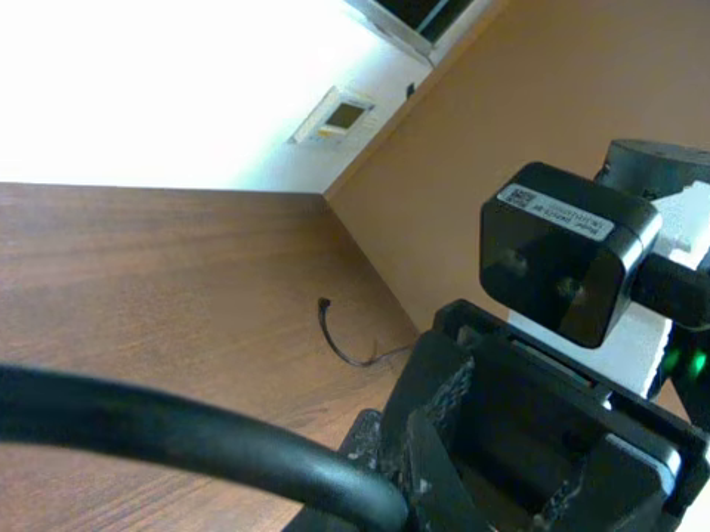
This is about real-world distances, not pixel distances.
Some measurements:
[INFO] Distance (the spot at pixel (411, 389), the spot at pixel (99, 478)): 42.8 centimetres
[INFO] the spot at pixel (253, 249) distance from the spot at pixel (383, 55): 39.5 centimetres
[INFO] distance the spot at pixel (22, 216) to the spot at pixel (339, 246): 56.2 centimetres
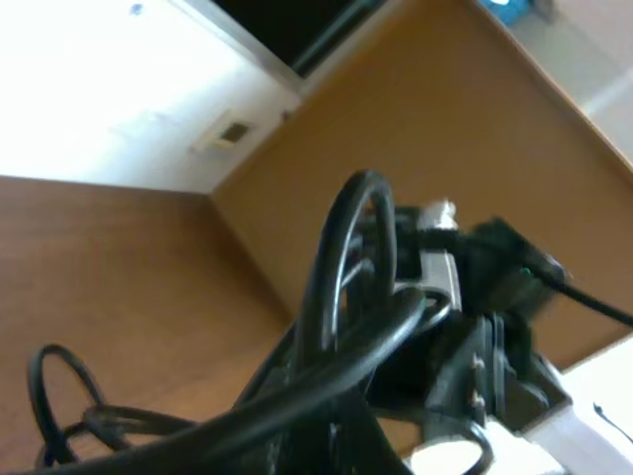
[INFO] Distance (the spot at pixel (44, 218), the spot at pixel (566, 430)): 72.7 centimetres
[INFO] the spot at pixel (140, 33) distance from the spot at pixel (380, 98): 59.5 centimetres
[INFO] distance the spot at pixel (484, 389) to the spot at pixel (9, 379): 49.8 centimetres
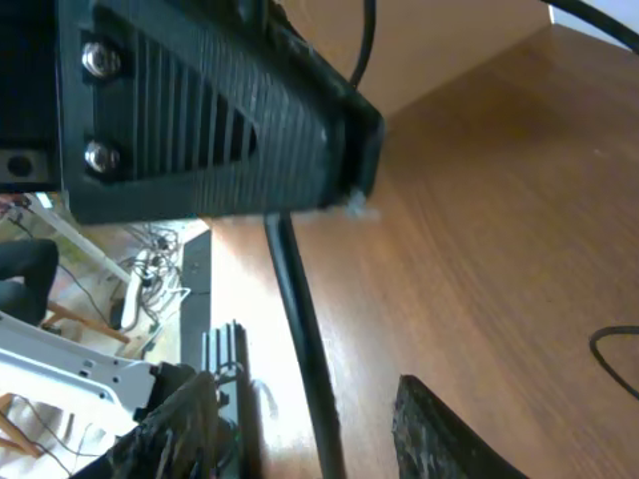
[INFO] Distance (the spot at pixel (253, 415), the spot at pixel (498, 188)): 46.8 centimetres
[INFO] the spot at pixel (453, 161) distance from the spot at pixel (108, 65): 68.5 centimetres
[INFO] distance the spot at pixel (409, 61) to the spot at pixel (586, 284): 54.5 centimetres
